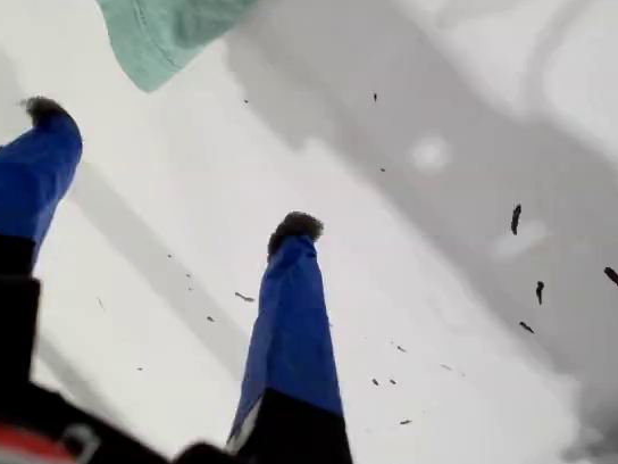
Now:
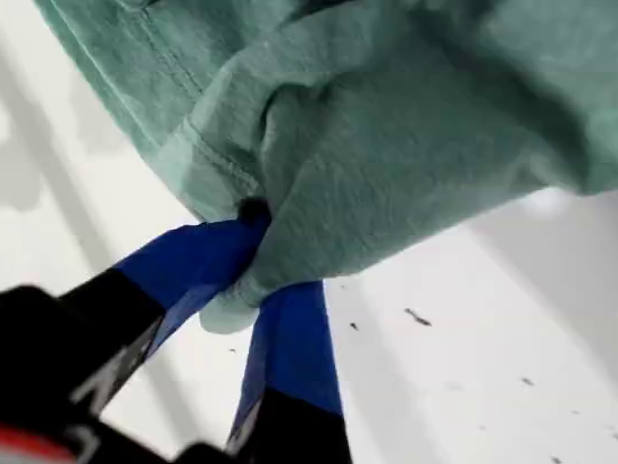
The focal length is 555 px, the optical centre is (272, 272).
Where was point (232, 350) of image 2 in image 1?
[142, 353]
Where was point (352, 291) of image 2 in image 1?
[199, 267]
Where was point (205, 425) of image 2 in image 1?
[152, 434]
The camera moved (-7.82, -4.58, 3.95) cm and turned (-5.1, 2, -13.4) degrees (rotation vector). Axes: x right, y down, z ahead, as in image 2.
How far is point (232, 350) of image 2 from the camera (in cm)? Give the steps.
Match in image 1: (142, 353)
Lens distortion: small
Without the rotation = (142, 353) rotated by (5.1, -2, 13.4) degrees = (113, 269)
Parallax in x = 113 − 232 = -119 px
Pixels from centre = 113 − 272 = -159 px
Depth = (focal length × move right − pixels from centre × move ahead) / parallax = (555 × (-7.82) − (-159) × 3.95) / (-119) = (-4340.1 − (-628.05)) / (-119) = -3712.05 / (-119) = 31.2 cm
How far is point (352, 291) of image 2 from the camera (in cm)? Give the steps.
Match in image 1: (199, 267)
Lens distortion: small
Without the rotation = (199, 267) rotated by (5.1, -2, 13.4) degrees = (188, 198)
Parallax in x = 188 − 352 = -164 px
Pixels from centre = 188 − 272 = -84 px
Depth = (focal length × move right − pixels from centre × move ahead) / parallax = (555 × (-7.82) − (-84) × 3.95) / (-164) = (-4340.1 − (-331.8)) / (-164) = -4008.3 / (-164) = 24.4 cm
